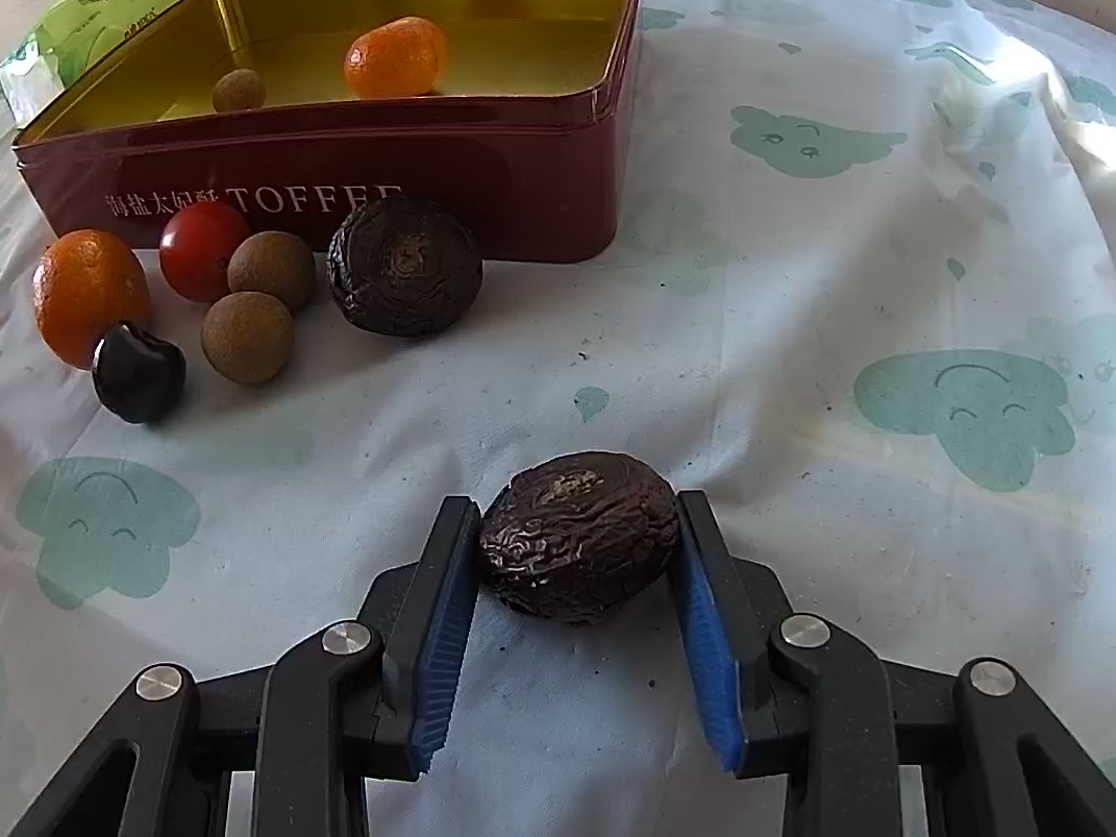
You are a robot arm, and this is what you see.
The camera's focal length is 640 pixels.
A pointer held at the small dark round fruit at column 579, row 530 should indicate the small brown fruit at column 250, row 327. Which way in the image does it aim horizontally, right or left? Answer: left
Hauling the small brown fruit at column 250, row 327 over to the small dark round fruit at column 579, row 530, which side of the small brown fruit at column 250, row 327 is the leading side, left or right? Answer: right
